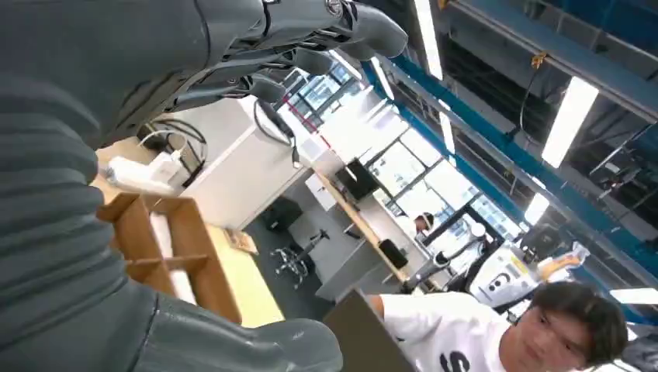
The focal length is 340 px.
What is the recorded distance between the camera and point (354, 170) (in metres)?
3.023

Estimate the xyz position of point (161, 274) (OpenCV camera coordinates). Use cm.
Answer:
(-19.1, 9.1, 36.2)

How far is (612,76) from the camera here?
2.063 metres

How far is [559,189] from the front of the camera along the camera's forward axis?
384.7 centimetres

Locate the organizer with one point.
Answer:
(174, 244)

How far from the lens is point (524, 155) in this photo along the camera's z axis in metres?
3.995

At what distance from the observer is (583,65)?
2.124 meters

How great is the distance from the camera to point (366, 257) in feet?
8.867

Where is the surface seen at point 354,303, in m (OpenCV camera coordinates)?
(0.022, 0.131, 0.391)

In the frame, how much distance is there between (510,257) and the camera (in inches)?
72.44

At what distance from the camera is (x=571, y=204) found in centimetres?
379.2
